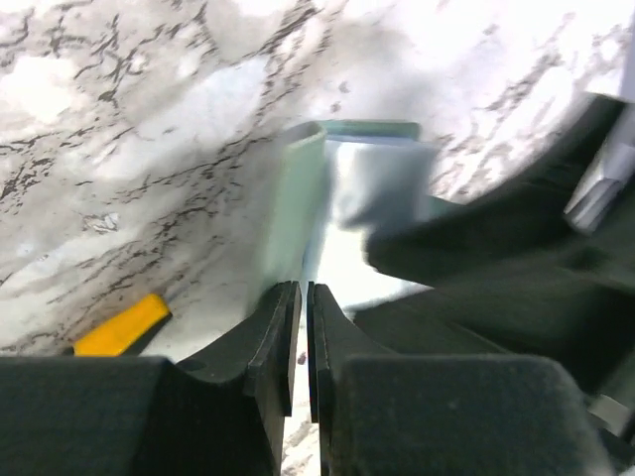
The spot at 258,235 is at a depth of 0.182 metres.
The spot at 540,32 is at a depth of 0.277 metres.
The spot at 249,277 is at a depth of 0.188 metres.
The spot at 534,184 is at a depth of 0.159 metres.
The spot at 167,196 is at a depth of 0.149 metres.
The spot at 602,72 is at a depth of 0.375 metres.
